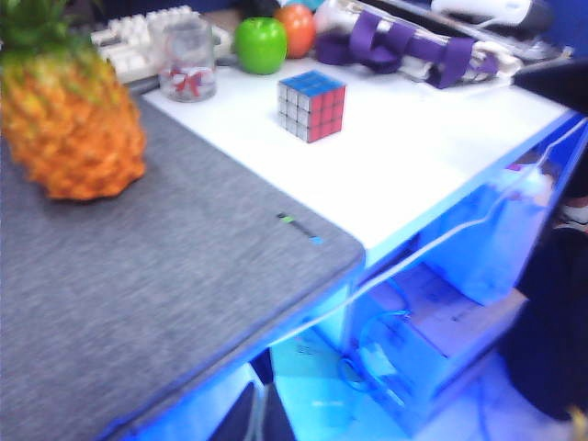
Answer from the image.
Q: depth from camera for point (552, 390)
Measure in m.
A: 0.971 metres
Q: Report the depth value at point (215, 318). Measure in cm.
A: 26.2 centimetres
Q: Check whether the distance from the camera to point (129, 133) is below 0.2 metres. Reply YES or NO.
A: NO
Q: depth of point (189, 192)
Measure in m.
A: 0.373 metres
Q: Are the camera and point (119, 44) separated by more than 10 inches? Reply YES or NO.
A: YES
